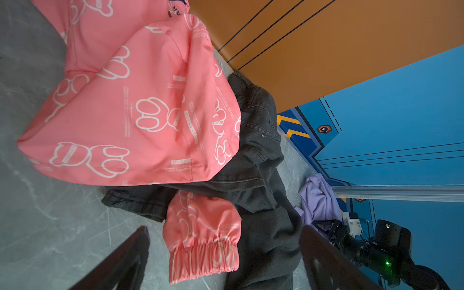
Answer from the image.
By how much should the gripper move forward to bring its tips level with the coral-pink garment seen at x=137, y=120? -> 11.8 cm.
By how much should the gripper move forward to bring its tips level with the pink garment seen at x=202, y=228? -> 6.6 cm.
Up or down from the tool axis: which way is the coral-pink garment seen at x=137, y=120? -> Up.
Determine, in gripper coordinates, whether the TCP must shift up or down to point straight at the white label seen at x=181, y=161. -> Down.
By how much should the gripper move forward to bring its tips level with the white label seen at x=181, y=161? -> 12.5 cm.
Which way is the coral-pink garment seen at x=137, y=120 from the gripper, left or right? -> Left.
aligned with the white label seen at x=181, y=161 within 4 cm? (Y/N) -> N.
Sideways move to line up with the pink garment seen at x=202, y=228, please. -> Left: 2.8 cm.
